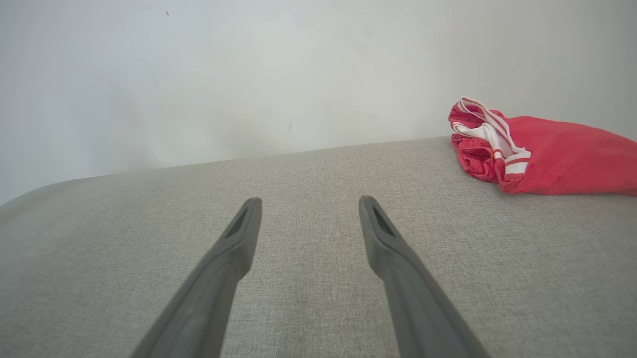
Q1. The spot at pixel (345, 207) closer than 7 inches to the lens? Yes or no?
A1. No.

Q2. Distance of the spot at pixel (473, 29) from the lens?
A2. Roughly 16.4 inches from the viewpoint.

Q3. For this image, determine the depth of the spot at pixel (471, 32).
A3. 16.5 inches from the camera.

Q4. Judging by depth only, is the spot at pixel (372, 51) nearer to the viewer than the spot at pixel (111, 327)? Yes or no?
A4. No.

Q5. the depth at the spot at pixel (291, 63)?
A5. The spot at pixel (291, 63) sits about 18.5 inches away.

Q6. distance camera the spot at pixel (358, 33)
A6. Approximately 17.1 inches.

Q7. Give an estimate of the distance between the spot at pixel (358, 33) and the spot at pixel (473, 29).
A7. 8.0 inches or so.

